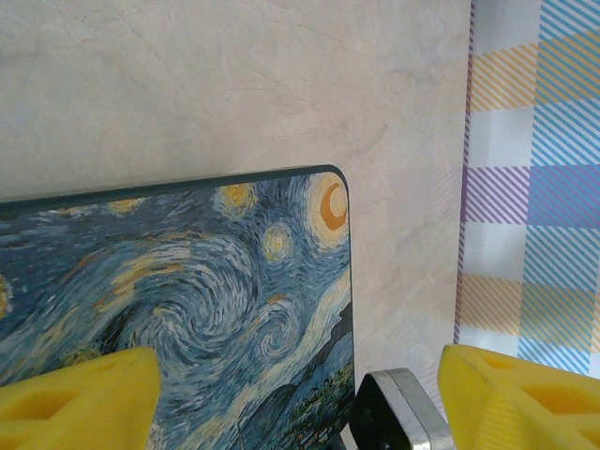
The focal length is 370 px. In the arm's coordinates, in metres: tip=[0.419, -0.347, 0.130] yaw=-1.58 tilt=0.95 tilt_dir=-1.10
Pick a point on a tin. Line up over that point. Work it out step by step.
Tin: at (405, 412)
Where the gripper would land: (214, 336)
Gap right in the picture ≈ 0.076 m
Gap up in the picture ≈ -0.050 m
Picture right, in the arm's axes = (cos(yaw), sin(yaw)) = (cos(-1.58), sin(-1.58)) = (-0.009, -1.000)
Picture up, in the arm's axes = (-sin(yaw), cos(yaw)) = (1.000, -0.009)
Move = gap right × picture right + gap up × picture up = 0.076 × (-0.009, -1.000) + (-0.050) × (1.000, -0.009) = (-0.051, -0.076) m
Goal = tip + move = (0.419, -0.347) + (-0.051, -0.076) = (0.368, -0.423) m
Distance to move = √((-0.051)² + (-0.076)²) = 0.092 m
Lined up to begin with (within 0.02 m)? 0.092 ≥ 0.02, so no
